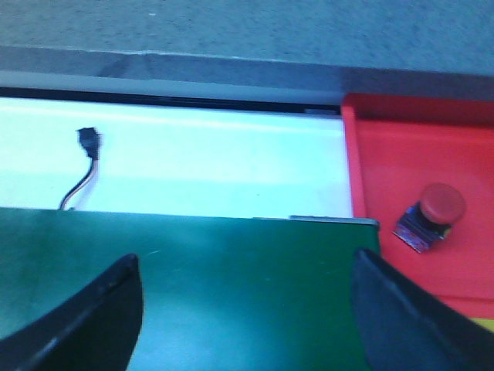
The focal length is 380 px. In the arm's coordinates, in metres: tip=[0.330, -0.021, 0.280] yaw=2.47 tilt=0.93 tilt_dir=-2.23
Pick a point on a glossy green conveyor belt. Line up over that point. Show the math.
Glossy green conveyor belt: at (245, 294)
Where the gripper would land: (258, 365)
Error right in the picture ≈ -0.009 m
Error up in the picture ≈ 0.050 m
Picture right, in the arm's axes = (cos(yaw), sin(yaw)) = (cos(2.47), sin(2.47)) = (-0.783, 0.622)
Picture up, in the arm's axes = (-sin(yaw), cos(yaw)) = (-0.622, -0.783)
Move = error right × picture right + error up × picture up = -0.009 × (-0.783, 0.622) + 0.050 × (-0.622, -0.783) = (-0.024, -0.045) m
New position = tip + move = (0.330, -0.021) + (-0.024, -0.045) = (0.306, -0.066) m
Distance to move = √((-0.024)² + (-0.045)²) = 0.051 m
Already lined up (within 0.02 m)? 0.051 ≥ 0.02, so no
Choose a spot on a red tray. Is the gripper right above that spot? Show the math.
Red tray: at (409, 143)
Where the gripper would land: (258, 365)
Error right in the picture ≈ 0.186 m
Error up in the picture ≈ 0.244 m
Picture right, in the arm's axes = (cos(yaw), sin(yaw)) = (cos(2.47), sin(2.47)) = (-0.783, 0.622)
Picture up, in the arm's axes = (-sin(yaw), cos(yaw)) = (-0.622, -0.783)
Move = error right × picture right + error up × picture up = 0.186 × (-0.783, 0.622) + 0.244 × (-0.622, -0.783) = (-0.297, -0.075) m
New position = tip + move = (0.330, -0.021) + (-0.297, -0.075) = (0.033, -0.096) m
Distance to move = √((-0.297)² + (-0.075)²) = 0.306 m
Lined up (within 0.02 m)? 0.306 ≥ 0.02, so no
